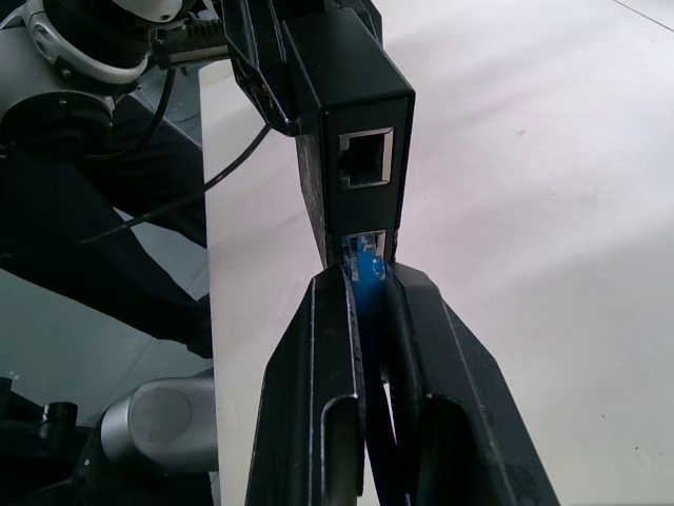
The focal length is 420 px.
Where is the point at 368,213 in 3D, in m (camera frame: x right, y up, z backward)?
(0.008, 0.008, -0.089)

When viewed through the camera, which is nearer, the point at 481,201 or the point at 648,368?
the point at 648,368

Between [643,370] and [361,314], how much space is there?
0.582 ft

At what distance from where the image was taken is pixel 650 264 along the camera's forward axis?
21.3 centimetres

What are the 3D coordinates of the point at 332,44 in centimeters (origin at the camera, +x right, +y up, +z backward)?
(0.0, 4.3, -8.6)

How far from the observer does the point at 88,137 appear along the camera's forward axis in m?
0.24

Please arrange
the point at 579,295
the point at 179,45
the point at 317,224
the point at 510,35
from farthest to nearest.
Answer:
the point at 510,35 → the point at 579,295 → the point at 179,45 → the point at 317,224

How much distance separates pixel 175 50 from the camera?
147 millimetres

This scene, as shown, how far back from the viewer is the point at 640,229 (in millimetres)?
225

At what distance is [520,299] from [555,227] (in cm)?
5.4

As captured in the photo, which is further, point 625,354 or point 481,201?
point 481,201

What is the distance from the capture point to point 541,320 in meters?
0.21

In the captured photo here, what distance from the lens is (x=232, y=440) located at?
0.749 ft

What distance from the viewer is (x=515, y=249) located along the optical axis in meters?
0.24

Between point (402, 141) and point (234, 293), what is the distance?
0.22 meters

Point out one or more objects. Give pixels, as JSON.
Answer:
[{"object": "blue Ethernet cable", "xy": [362, 264]}]

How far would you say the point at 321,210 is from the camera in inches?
3.57

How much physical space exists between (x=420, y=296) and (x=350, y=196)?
0.03 meters
